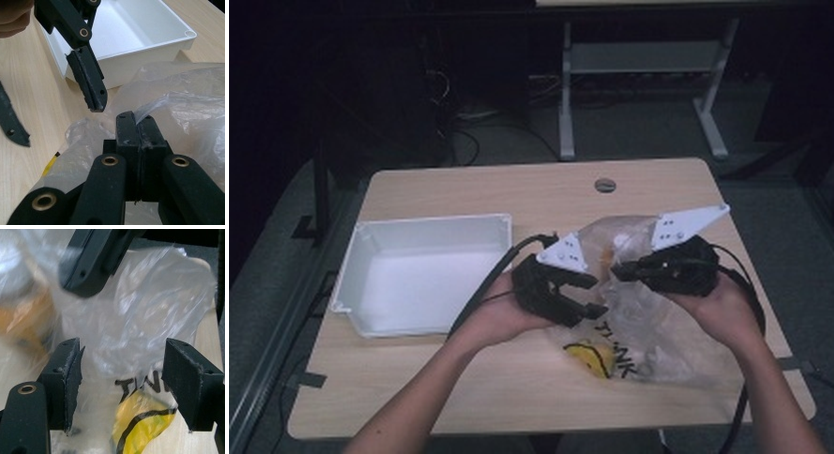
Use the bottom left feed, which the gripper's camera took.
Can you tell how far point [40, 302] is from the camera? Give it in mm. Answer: roughly 147 millimeters
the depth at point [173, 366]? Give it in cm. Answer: roughly 9.6 centimeters
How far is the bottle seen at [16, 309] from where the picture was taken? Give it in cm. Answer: roughly 14.1 centimeters
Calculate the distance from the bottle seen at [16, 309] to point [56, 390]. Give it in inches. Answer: roughly 3.7 inches
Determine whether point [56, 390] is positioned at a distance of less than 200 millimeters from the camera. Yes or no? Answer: yes
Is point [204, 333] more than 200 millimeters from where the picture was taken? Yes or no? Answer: yes
